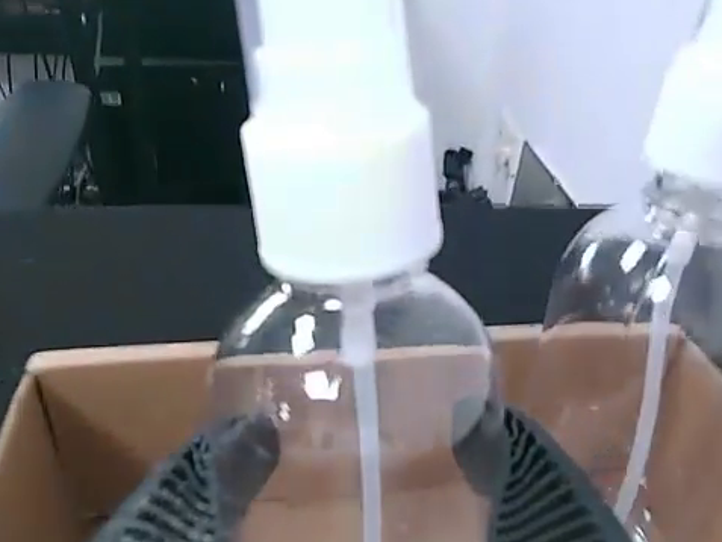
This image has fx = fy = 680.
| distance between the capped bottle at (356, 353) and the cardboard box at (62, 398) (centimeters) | 9.8 |
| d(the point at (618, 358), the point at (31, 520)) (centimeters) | 12.6 |
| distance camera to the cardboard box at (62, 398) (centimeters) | 16.4 |
